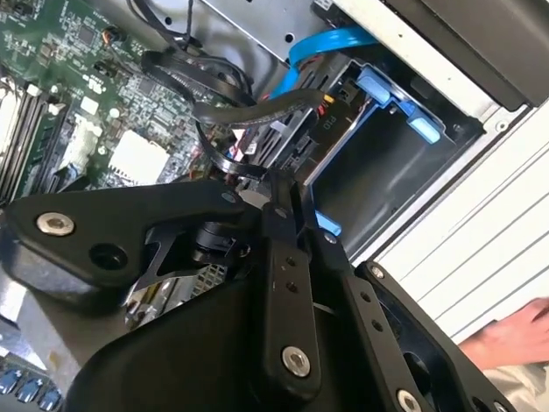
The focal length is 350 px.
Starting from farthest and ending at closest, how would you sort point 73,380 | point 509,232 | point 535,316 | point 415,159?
point 535,316 → point 509,232 → point 415,159 → point 73,380

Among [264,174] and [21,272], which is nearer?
[21,272]

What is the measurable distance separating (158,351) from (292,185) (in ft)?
0.34

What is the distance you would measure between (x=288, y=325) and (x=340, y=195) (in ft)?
0.66

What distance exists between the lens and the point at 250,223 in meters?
0.11

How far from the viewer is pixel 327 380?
7.3 cm

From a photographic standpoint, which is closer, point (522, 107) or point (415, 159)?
point (522, 107)

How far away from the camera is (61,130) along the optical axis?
1.045ft

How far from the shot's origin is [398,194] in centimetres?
19.7

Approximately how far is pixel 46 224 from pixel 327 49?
0.418 feet

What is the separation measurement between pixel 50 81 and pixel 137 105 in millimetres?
78

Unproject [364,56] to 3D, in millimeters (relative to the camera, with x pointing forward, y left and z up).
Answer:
(157, -41, 68)

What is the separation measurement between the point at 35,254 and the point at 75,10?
29.2 centimetres

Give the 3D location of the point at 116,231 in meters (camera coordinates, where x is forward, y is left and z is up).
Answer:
(0.077, 0.035, -0.006)

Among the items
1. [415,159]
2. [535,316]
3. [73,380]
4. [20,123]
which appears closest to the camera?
[73,380]

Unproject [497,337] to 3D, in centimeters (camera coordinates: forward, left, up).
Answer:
(55.7, -36.1, -21.2)

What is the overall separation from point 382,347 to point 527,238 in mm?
374

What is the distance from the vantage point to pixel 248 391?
0.212 ft

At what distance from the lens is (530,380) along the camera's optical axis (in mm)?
647

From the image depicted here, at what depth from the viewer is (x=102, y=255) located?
0.07 metres

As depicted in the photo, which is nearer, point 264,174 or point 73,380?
point 73,380

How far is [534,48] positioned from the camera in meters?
0.14

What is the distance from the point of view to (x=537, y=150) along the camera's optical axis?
0.32 m
